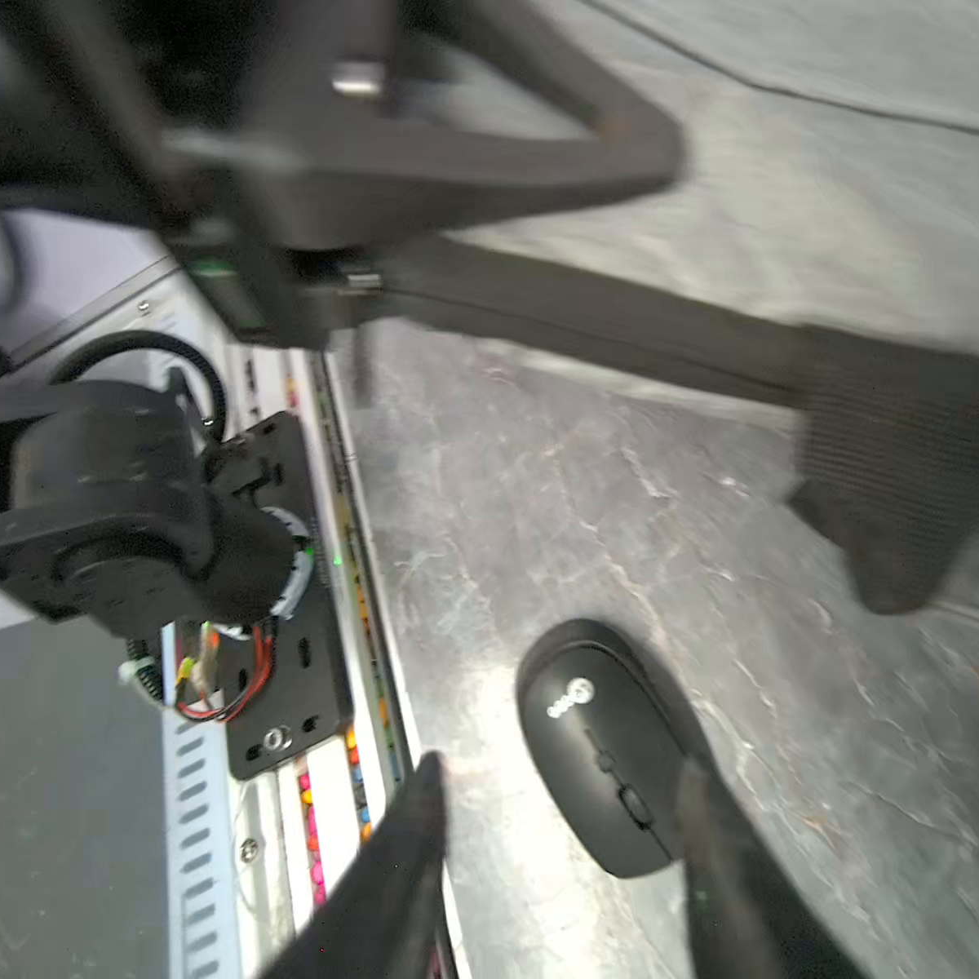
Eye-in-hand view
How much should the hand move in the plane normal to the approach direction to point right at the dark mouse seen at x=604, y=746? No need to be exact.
Go 2 cm right and 10 cm down.
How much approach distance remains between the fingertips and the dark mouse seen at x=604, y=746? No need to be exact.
Something like 9 cm.
